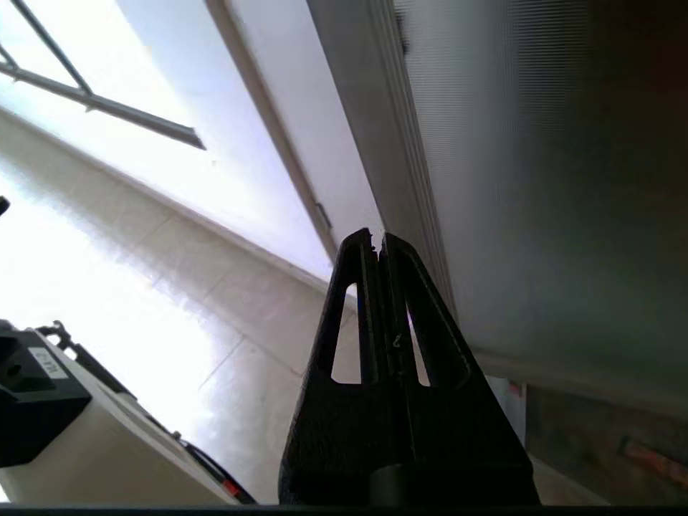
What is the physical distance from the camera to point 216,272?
196.6 centimetres

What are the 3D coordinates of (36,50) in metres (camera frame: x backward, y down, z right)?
(-2.300, -1.041, -1.544)

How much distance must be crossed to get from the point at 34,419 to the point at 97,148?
106.32 inches

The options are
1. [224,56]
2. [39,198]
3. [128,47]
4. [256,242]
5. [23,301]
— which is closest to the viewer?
[224,56]

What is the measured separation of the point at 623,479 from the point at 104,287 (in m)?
2.10

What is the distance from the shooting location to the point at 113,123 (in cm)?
202.0

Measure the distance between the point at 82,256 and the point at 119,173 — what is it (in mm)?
555

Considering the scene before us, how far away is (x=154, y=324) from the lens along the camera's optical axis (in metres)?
1.91

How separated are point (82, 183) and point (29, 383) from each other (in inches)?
116.58

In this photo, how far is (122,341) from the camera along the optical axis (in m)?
1.90

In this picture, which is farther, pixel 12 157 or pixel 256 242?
pixel 12 157

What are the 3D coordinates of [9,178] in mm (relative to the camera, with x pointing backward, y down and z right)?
(-3168, -553, -2313)

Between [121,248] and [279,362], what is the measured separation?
1.20 m

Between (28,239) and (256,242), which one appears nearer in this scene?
(256,242)

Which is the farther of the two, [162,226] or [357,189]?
[162,226]

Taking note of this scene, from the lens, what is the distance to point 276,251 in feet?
5.78

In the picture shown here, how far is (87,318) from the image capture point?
205.8 centimetres

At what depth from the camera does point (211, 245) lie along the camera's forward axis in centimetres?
208.9

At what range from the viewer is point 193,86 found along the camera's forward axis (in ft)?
3.97

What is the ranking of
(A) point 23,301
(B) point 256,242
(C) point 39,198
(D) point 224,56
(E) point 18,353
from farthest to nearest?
(C) point 39,198 → (A) point 23,301 → (B) point 256,242 → (D) point 224,56 → (E) point 18,353

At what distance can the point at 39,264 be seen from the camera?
7.987 feet

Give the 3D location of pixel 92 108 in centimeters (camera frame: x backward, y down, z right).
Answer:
(-209.3, -68.0, -114.6)

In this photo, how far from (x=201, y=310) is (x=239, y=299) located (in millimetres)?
171
